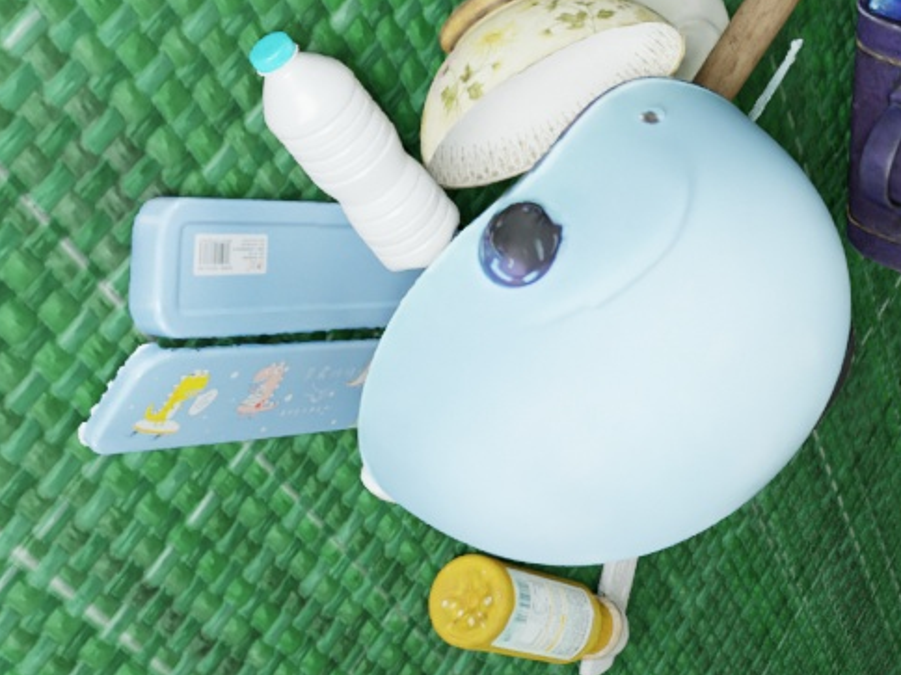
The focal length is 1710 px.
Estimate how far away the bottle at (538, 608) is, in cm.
106.2
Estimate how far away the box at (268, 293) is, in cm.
80.4
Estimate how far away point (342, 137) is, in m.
0.759
